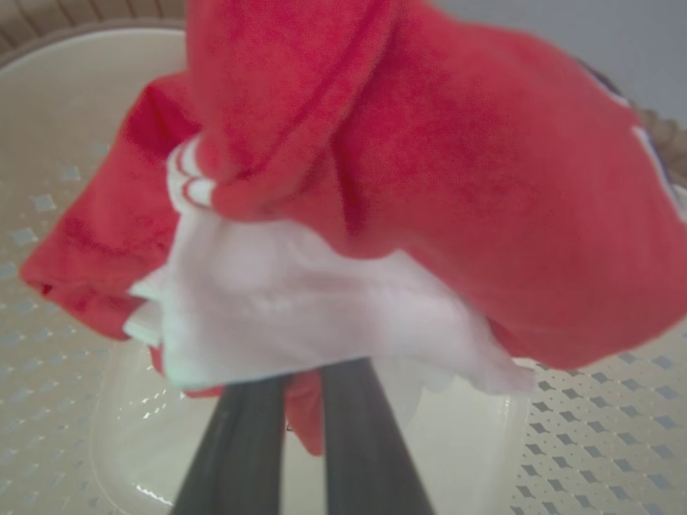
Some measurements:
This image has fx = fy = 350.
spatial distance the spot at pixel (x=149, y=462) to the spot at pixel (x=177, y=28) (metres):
0.238
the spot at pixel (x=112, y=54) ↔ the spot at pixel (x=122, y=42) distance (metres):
0.005
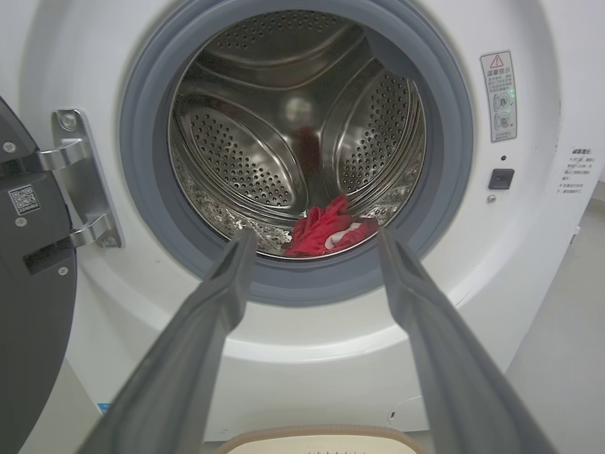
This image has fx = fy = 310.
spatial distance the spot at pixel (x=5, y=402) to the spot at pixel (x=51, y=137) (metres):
0.235
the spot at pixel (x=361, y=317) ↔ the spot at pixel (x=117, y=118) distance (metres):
0.350
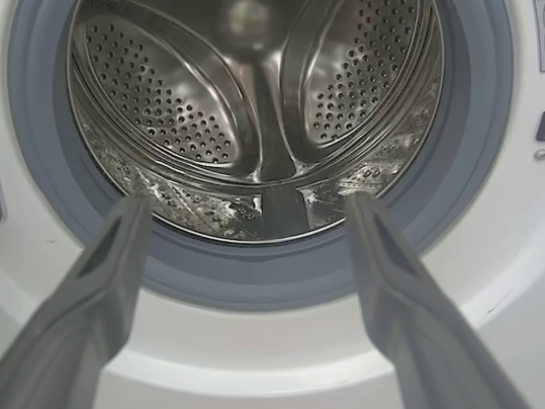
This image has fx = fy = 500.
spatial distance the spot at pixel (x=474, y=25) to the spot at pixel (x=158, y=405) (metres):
0.405
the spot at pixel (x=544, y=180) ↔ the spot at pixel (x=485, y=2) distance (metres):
0.146
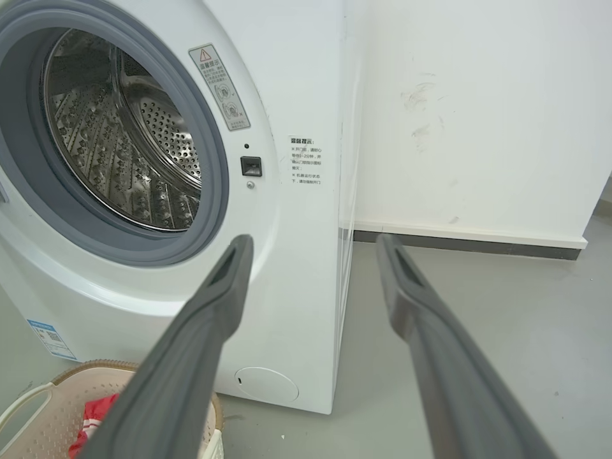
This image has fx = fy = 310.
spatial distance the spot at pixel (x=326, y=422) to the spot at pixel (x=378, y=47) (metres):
0.841
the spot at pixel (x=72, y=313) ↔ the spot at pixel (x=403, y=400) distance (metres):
0.634
